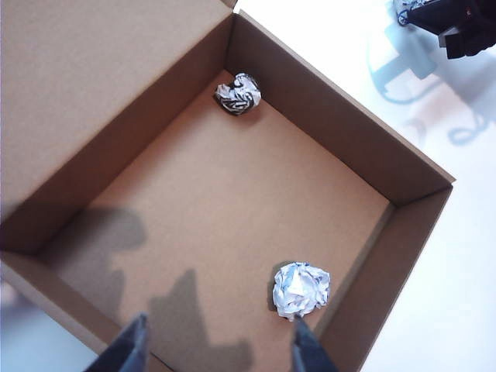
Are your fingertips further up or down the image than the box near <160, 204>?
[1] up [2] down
2
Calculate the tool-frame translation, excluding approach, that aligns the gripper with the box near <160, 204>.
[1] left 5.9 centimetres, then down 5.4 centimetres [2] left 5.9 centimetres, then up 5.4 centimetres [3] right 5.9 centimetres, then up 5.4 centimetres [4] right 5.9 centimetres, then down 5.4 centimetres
1
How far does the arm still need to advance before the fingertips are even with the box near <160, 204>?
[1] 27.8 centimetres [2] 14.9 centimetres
2
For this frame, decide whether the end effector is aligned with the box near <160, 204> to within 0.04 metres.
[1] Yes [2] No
2
